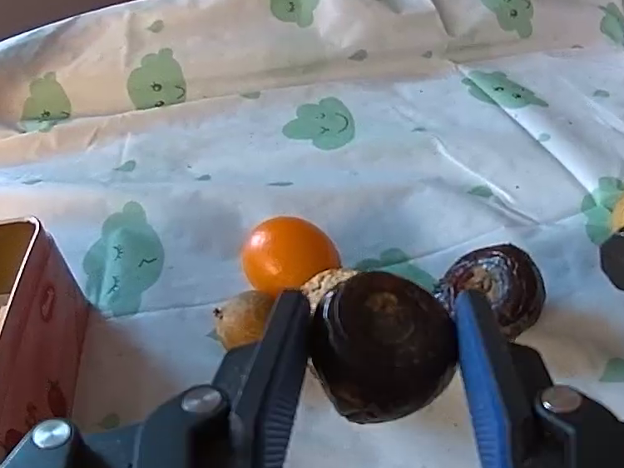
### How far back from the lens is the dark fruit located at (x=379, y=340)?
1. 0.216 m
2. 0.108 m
2.

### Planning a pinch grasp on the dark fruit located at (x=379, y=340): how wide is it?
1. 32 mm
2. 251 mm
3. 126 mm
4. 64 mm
1.

